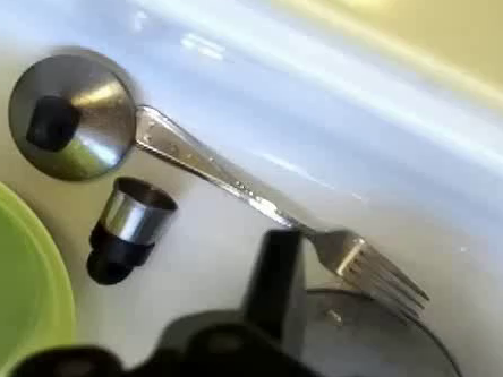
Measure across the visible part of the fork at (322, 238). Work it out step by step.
Real size ≈ 20.7 cm
Edges: (137, 116), (424, 305)
Size in pixels = √((424 − 137)² + (305 − 116)²) = 344 px
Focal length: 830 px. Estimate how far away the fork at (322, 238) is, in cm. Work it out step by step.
Distance = focal length × real size / size in pixels = 830 × 20.7 / 344 = 49.9 cm
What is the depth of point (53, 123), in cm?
46.8
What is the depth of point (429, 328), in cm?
51.4
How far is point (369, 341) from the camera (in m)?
0.446
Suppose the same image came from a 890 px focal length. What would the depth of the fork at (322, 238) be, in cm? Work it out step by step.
Distance = focal length × real size / size in pixels = 890 × 20.7 / 344 = 53.6 cm
